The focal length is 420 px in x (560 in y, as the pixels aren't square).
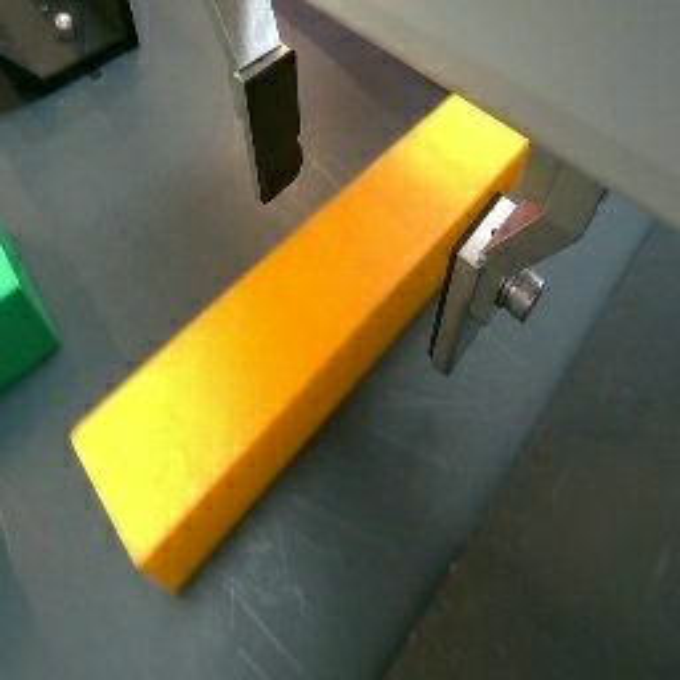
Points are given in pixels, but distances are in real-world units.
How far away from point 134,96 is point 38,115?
50mm

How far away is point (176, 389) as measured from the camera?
124 millimetres

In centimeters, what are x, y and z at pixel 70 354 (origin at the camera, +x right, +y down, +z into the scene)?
(-10.6, 0.5, 16.6)

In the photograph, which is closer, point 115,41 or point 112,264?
point 112,264

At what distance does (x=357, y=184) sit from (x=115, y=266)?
0.366 feet

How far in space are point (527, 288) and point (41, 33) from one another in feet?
0.944

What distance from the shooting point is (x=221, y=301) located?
0.450 ft

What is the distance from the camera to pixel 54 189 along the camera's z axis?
20.1cm

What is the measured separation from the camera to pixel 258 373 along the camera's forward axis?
127 mm

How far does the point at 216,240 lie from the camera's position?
0.194 metres

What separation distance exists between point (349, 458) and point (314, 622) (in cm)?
4.4

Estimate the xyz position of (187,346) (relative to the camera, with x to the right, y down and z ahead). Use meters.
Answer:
(-0.046, 0.002, 0.130)

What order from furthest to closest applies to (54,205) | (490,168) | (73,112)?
1. (73,112)
2. (54,205)
3. (490,168)

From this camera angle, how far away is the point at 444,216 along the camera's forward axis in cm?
15.8

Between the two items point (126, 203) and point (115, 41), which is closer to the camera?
point (126, 203)

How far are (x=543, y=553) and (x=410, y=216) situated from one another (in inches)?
3.76

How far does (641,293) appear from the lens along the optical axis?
0.569ft

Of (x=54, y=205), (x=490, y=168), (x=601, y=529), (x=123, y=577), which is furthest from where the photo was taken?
(x=54, y=205)

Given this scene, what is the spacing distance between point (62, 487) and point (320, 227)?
0.116 meters

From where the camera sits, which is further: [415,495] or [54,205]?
[54,205]

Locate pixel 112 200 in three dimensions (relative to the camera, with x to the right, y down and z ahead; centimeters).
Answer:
(-10.7, -5.1, 20.1)

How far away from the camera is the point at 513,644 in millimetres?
108

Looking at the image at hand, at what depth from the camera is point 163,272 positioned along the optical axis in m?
0.185
